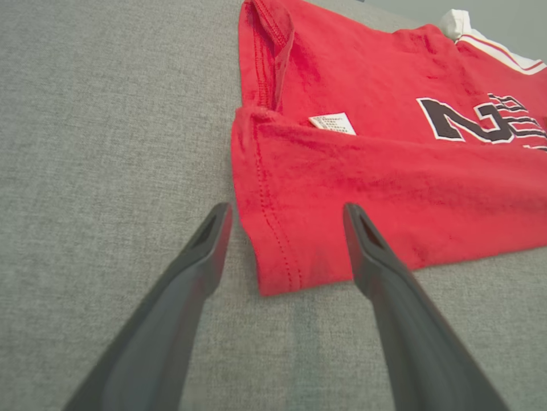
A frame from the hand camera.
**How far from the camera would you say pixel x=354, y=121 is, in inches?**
7.1 in

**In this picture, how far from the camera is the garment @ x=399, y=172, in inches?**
6.1 in

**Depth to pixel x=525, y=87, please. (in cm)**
28.7 cm

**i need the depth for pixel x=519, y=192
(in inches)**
6.7 in

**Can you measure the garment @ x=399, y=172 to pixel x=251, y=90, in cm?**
10.4 cm

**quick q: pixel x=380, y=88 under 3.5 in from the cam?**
no

